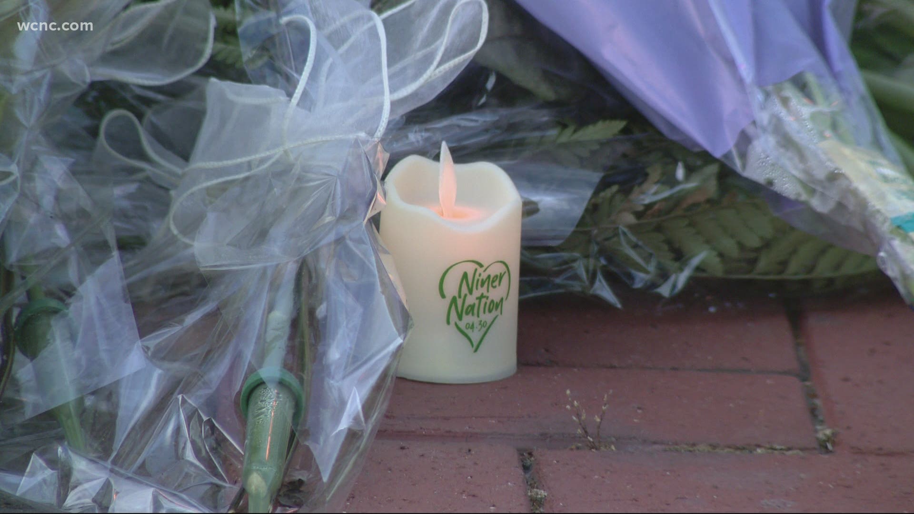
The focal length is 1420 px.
Looking at this photo, what's the depth of the red brick at (626, 410) (millimetres)? Just the number. -> 504
Distance from camera: which is greater, the small weed sprout or point (601, 271)? -> point (601, 271)
What depth does the camera see the white candle at (455, 267) at (millimetres)? Just the number. -> 516
Point (101, 172) closer than 300 mm to the lens? -> No.
